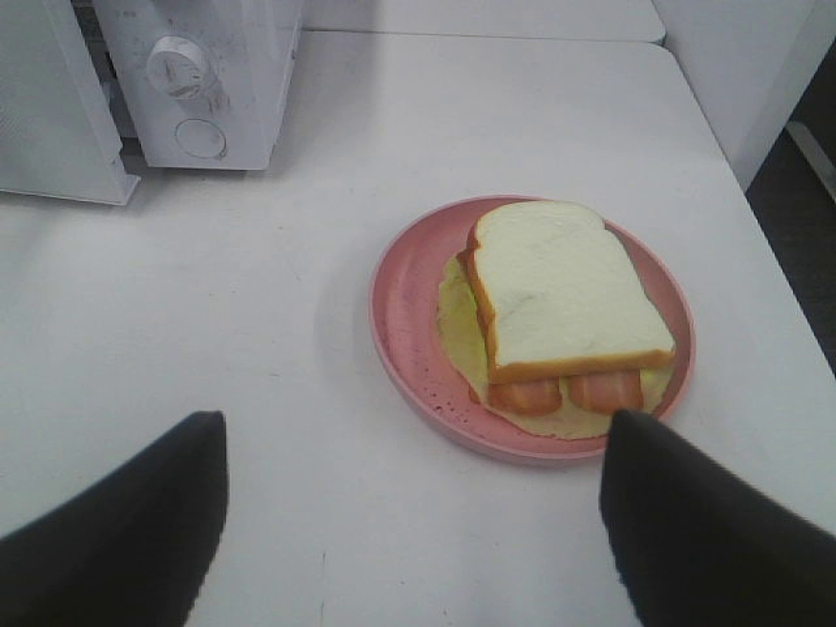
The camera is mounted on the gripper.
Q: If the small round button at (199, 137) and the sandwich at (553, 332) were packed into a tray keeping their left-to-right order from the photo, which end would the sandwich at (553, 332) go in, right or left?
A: right
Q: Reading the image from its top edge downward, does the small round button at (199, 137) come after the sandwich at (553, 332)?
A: no
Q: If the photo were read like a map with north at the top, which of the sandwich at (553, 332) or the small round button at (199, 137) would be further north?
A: the small round button
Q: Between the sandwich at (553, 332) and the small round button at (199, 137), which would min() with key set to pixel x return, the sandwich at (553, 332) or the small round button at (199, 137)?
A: the small round button
